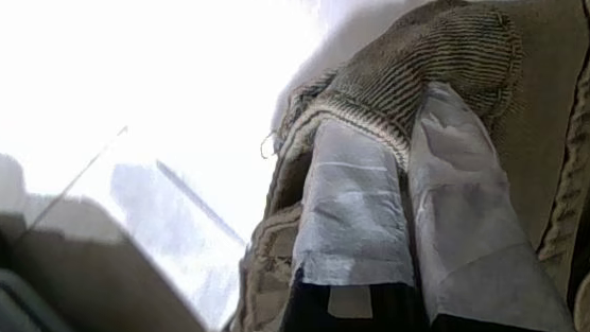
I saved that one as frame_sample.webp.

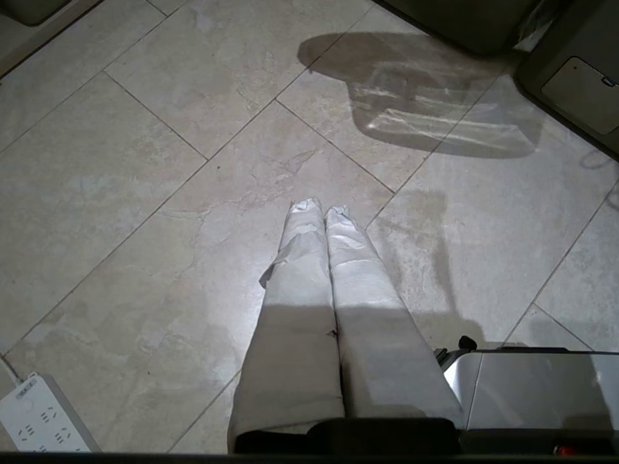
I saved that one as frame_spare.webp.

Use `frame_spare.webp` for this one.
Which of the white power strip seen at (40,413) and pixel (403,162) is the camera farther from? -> Pixel (403,162)
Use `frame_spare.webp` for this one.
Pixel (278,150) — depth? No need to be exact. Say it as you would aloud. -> Eighty-eight centimetres
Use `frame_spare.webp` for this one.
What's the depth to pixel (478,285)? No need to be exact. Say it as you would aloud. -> Eighty-three centimetres
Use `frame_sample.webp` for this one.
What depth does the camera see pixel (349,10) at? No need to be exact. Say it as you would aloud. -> Sixty-nine centimetres
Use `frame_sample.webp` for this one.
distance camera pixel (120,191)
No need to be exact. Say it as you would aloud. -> Seventy-three centimetres
